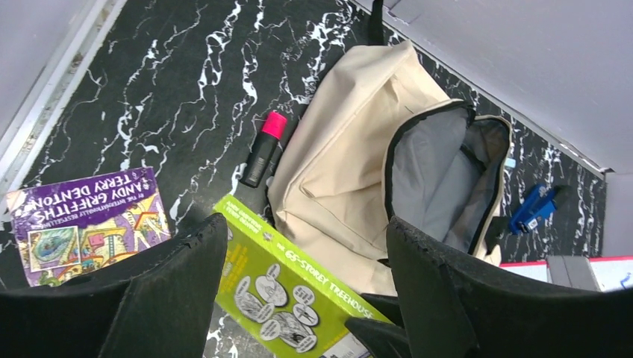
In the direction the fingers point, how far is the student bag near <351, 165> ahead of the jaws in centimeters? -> 22.5
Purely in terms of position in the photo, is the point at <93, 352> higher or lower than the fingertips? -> lower
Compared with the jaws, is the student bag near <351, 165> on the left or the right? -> right
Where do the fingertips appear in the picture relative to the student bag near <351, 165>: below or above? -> below
